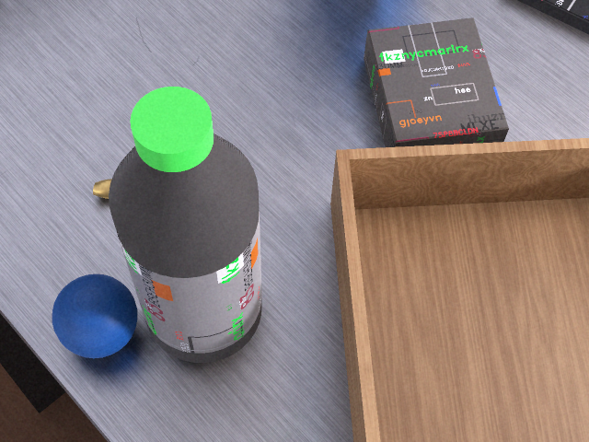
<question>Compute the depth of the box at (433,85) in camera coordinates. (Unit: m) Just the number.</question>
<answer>0.541</answer>
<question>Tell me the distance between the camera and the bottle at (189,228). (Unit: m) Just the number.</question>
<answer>0.372</answer>
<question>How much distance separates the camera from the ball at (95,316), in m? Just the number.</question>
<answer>0.457</answer>
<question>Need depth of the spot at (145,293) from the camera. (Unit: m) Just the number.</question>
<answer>0.428</answer>
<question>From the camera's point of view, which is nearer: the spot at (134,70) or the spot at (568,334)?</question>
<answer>spot at (568,334)</answer>
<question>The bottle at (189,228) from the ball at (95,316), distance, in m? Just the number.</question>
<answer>0.111</answer>
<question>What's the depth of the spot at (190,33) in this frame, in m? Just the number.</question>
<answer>0.592</answer>
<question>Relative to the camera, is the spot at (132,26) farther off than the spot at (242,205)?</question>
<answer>Yes.</answer>
